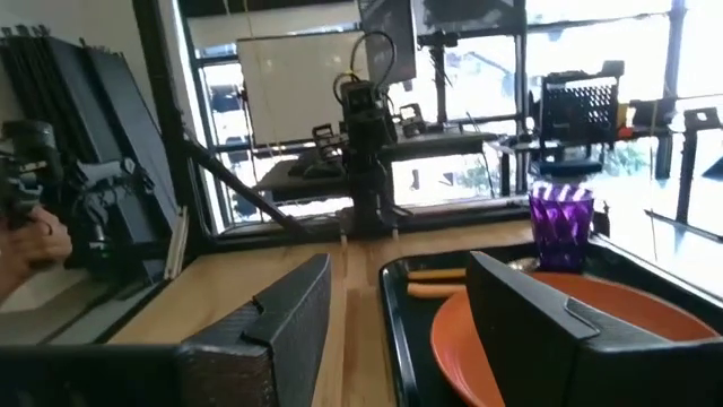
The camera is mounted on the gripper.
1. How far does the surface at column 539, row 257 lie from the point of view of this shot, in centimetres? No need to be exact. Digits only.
58
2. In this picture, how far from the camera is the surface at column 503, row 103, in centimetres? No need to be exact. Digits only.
353
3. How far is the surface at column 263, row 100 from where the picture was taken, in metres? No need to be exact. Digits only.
3.04
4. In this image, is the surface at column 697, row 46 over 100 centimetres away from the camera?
Yes
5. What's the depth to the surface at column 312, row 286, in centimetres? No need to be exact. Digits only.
8
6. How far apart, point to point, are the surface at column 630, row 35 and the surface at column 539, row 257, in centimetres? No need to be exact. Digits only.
359
